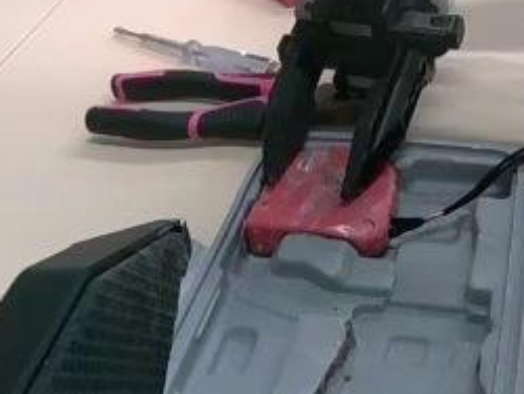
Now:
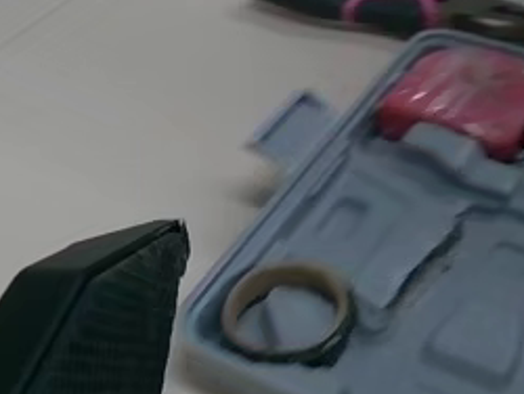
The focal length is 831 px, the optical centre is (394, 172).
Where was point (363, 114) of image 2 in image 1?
[231, 237]
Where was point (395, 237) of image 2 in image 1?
[290, 361]
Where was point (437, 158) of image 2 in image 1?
[313, 268]
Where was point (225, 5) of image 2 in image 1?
[63, 146]
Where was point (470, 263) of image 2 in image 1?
[369, 368]
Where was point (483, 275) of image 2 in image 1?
[384, 378]
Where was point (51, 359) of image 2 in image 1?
on the gripper
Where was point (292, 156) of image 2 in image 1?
hidden
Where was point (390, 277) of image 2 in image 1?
out of view
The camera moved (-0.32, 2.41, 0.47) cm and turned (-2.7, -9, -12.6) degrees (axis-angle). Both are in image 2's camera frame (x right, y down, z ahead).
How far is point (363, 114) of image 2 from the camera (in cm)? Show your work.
Match in image 1: (231, 237)
Lens distortion: small
Without the rotation = (231, 237) rotated by (2.7, 9, 12.6) degrees = (357, 175)
Disparity in y = 175 − 114 = 61 px
Pixels from centre = 175 − 172 = 3 px
Depth = (focal length × move down − pixels from centre × move ahead) / disparity = (831 × 2.41 − 3 × 0.47) / 61 = (2002.71 − 1.41) / 61 = 2001.3 / 61 = 32.8 cm
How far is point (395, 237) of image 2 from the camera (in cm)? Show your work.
Match in image 1: (290, 361)
Lens distortion: small
Without the rotation = (290, 361) rotated by (2.7, 9, 12.6) degrees = (387, 306)
Disparity in y = 306 − 237 = 69 px
Pixels from centre = 306 − 172 = 134 px
Depth = (focal length × move down − pixels from centre × move ahead) / disparity = (831 × 2.41 − 134 × 0.47) / 69 = (2002.71 − 62.98) / 69 = 1939.73 / 69 = 28.1 cm
